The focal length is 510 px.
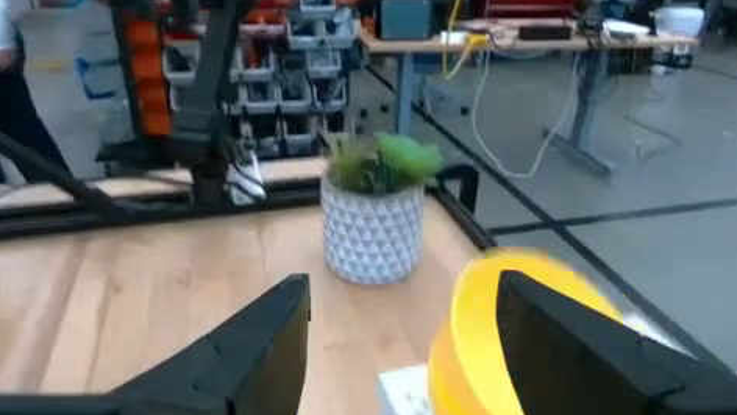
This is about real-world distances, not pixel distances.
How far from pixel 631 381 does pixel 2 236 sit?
0.852 meters

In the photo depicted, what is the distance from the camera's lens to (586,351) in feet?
0.239

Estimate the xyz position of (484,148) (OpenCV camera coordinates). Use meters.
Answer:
(0.733, -0.371, 3.240)

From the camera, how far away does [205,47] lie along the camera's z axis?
727 mm

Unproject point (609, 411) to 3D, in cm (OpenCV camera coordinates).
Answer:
(3.2, 2.7, 6.8)

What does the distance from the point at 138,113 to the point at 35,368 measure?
2477mm

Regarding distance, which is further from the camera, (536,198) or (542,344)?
(536,198)

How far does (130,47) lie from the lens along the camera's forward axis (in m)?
2.546

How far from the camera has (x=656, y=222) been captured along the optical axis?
2502mm

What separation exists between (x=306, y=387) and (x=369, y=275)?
17.9 cm

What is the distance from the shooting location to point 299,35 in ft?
7.598

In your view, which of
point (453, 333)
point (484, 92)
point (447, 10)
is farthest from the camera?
point (484, 92)

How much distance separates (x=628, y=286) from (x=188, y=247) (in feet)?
6.190

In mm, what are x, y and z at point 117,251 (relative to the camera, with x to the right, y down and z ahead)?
(-349, 62, 690)

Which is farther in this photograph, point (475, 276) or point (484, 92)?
point (484, 92)

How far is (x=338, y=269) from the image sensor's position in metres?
0.655

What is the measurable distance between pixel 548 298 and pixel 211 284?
1.958 ft

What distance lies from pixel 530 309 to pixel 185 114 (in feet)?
2.290

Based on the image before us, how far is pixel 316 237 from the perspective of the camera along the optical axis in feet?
2.425

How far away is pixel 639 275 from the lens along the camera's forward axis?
83.68 inches

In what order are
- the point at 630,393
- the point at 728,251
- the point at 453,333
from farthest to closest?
the point at 728,251 → the point at 453,333 → the point at 630,393

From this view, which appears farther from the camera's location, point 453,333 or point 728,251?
point 728,251

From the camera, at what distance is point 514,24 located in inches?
109.10
